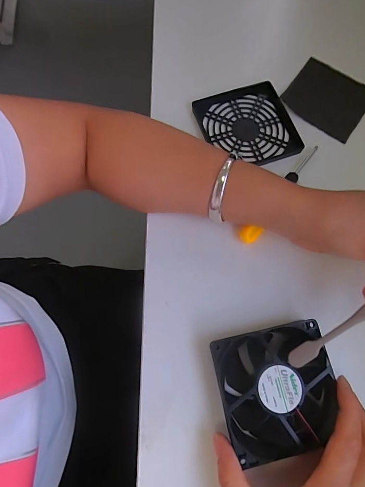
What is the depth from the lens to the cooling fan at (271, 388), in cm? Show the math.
Edge pixels: (263, 329), (294, 457)
True size parallel to the image plane ≈ 10.8 cm
Size in pixels = √((294 - 263)² + (457 - 329)²) = 132 px
Focal length ≈ 300 px
Distance from the camera = focal length × true size / size in pixels = 300 × 10.8 / 132 = 24.5 cm
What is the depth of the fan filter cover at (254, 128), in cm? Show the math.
Edge pixels: (204, 139), (288, 113)
True size parallel to the image plane ≈ 9.9 cm
Size in pixels = √((288 - 204)² + (139 - 113)²) = 88 px
Distance from the camera = focal length × true size / size in pixels = 300 × 9.9 / 88 = 33.8 cm
